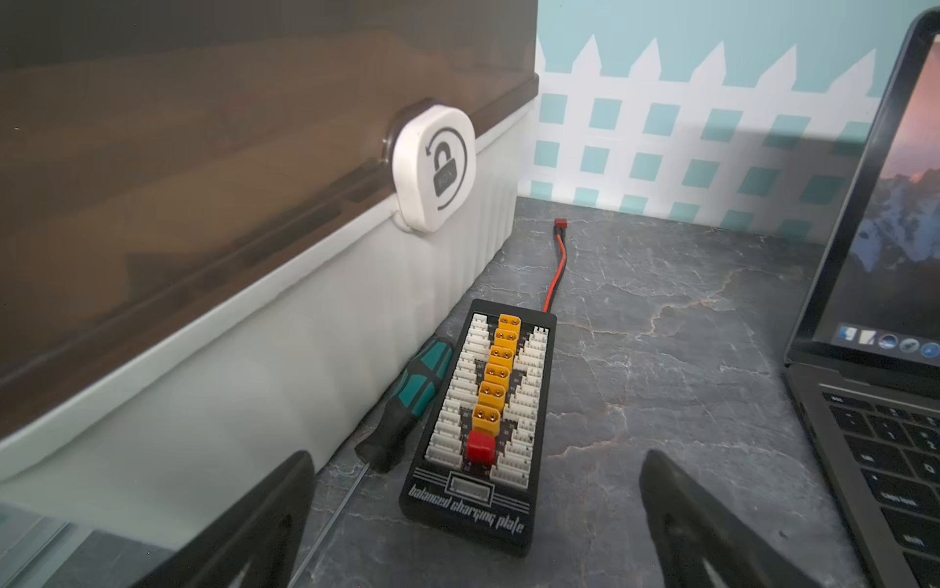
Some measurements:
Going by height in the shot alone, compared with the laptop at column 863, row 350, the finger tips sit lower.
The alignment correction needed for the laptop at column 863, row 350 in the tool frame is 26.1 centimetres to the right and 4.7 centimetres down.
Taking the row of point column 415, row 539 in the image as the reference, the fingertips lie above it.
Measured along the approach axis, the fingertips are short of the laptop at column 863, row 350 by 11.5 centimetres.
